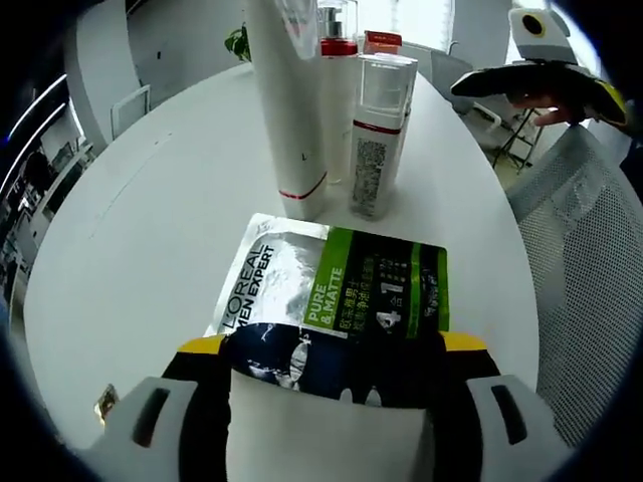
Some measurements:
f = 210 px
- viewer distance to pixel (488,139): 106 centimetres
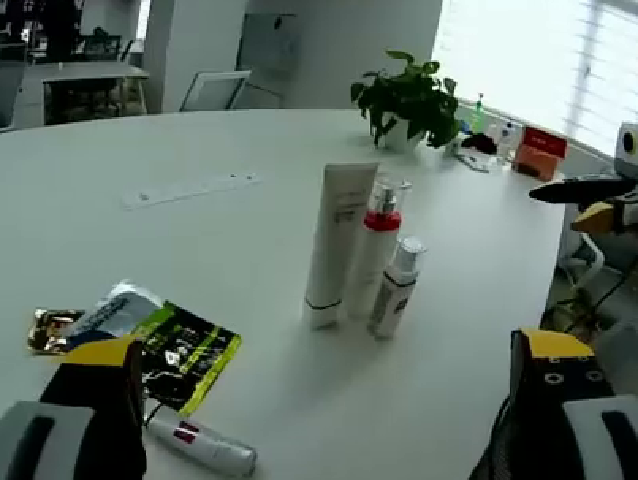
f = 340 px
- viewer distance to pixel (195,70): 253 centimetres
